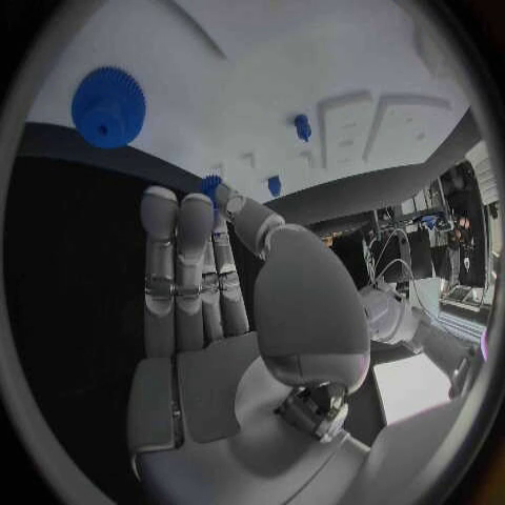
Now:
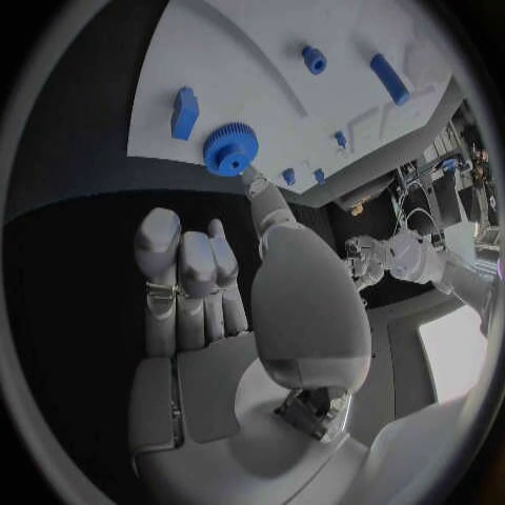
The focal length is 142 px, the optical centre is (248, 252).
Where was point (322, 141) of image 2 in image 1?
[273, 125]
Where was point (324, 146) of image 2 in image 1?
[278, 137]
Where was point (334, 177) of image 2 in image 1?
[299, 196]
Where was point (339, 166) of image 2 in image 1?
[305, 181]
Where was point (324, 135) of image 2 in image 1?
[275, 112]
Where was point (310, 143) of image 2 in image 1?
[251, 122]
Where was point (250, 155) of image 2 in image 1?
[132, 119]
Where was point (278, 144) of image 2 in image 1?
[190, 111]
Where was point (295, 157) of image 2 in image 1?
[229, 142]
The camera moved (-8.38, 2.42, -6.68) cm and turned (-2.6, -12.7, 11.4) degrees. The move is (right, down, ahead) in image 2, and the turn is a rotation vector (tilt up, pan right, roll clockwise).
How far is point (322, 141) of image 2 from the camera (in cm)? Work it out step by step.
Match in image 1: (273, 125)
Lens distortion: too large to triangulate
Depth by eye ≈ 17.3 cm
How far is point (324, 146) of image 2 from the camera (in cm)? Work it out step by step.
Match in image 1: (278, 137)
Lens distortion: too large to triangulate
Depth by eye ≈ 18.6 cm
